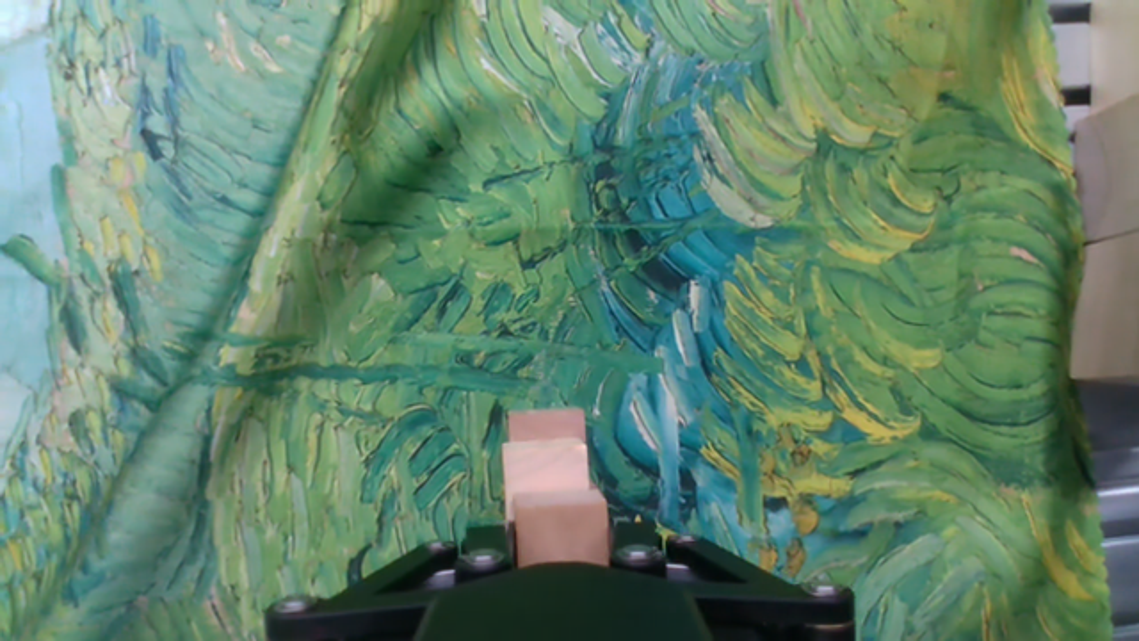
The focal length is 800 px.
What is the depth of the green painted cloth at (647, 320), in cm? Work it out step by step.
Physical span: about 43.2 cm
Edges: (52, 320), (1068, 320)
Span in pixels = 1068 - 52 = 1016 px
Distance = focal length * physical span / span in pixels = 800 * 43.2 / 1016 = 34.0 cm
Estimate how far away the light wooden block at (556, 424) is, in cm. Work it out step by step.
Physical span: about 3.0 cm
Edges: (508, 424), (584, 424)
Span in pixels = 584 - 508 = 76 px
Distance = focal length * physical span / span in pixels = 800 * 3.0 / 76 = 31.6 cm
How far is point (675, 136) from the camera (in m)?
0.36
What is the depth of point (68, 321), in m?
0.33
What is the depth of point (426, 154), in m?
0.34
